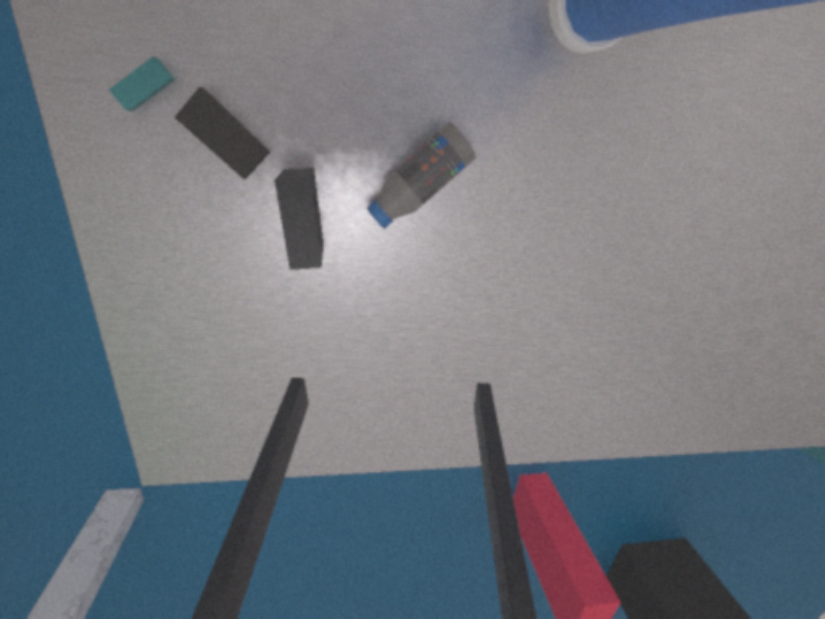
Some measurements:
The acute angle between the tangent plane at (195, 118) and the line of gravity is 90°.
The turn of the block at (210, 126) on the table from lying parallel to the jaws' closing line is 47°.
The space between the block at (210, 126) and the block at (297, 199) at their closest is 0.020 metres.
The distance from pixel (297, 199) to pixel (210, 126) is 0.111 metres.
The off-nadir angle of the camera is 28°.
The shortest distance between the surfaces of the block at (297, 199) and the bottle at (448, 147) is 0.050 metres.
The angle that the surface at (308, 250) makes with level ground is 0°.
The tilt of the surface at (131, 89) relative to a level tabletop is 0°.
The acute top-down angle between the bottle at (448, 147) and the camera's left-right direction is 40°.
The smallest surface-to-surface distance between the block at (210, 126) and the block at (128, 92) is 0.021 metres.
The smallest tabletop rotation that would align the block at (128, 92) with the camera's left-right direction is 31°.
